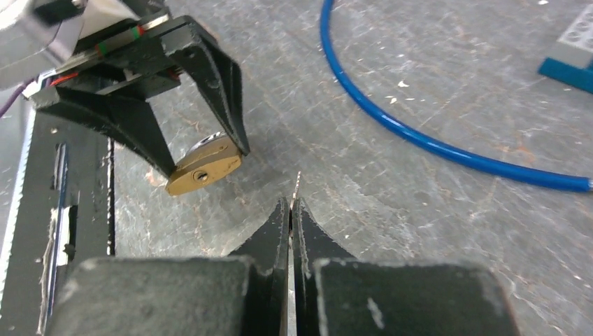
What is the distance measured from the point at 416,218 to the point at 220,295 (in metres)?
0.262

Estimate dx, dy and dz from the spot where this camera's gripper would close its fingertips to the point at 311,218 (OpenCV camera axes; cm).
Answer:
(0.8, 0.2, -3.6)

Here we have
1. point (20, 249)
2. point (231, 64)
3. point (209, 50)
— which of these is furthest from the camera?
point (20, 249)

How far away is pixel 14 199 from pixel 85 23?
319 millimetres

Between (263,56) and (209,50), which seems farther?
(263,56)

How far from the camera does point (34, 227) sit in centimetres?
33.8

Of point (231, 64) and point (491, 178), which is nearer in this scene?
point (231, 64)

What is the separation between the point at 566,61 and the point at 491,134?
97 millimetres

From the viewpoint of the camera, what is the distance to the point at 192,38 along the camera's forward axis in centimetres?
17.4

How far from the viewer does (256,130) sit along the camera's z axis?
347 millimetres

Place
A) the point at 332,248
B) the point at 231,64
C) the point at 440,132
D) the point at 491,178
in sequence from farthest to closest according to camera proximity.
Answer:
the point at 440,132
the point at 491,178
the point at 231,64
the point at 332,248

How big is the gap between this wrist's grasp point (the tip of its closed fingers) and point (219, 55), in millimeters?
140

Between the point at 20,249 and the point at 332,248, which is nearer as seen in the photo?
the point at 332,248

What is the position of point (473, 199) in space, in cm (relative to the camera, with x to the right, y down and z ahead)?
(15.7, 2.6, 26.3)

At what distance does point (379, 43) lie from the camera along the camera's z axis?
37.6 centimetres

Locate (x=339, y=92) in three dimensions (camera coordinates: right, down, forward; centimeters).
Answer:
(5.2, -8.8, 35.0)

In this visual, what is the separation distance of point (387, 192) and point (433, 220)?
0.045 metres

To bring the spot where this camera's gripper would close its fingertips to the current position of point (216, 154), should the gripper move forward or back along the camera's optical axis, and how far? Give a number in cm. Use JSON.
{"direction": "forward", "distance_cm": 10.7}

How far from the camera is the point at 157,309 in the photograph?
0.102ft

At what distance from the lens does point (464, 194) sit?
0.875 ft

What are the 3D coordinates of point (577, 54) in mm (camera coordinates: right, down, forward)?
(259, -105, 275)

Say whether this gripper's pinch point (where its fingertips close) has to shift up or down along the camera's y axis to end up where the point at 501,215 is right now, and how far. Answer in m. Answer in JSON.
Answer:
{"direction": "down", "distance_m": 0.022}

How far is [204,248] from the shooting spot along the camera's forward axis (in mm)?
290

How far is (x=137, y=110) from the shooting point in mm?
257

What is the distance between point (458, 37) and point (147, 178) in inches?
15.73

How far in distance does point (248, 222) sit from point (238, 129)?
0.094 meters

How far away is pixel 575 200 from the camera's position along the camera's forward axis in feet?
0.811
